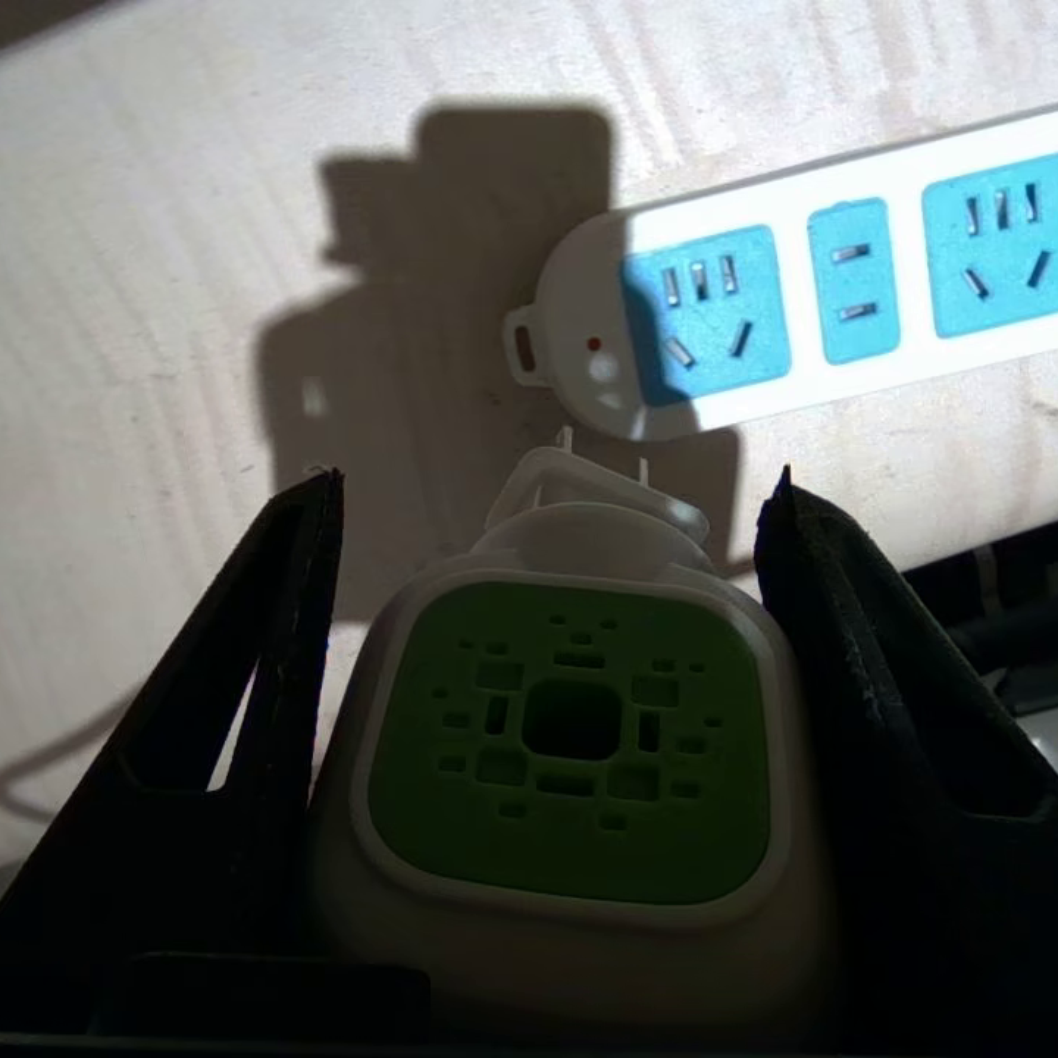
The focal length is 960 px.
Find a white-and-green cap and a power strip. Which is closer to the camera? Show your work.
White-and-green cap: pixel (573, 735), depth ≈ 8.7 cm
Power strip: pixel (936, 250), depth ≈ 21.2 cm
Compare the depths: 8.7 < 21.2
Closer to the camera: white-and-green cap
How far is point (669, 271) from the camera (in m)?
0.214
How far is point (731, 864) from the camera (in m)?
0.075
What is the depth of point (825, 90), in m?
0.233
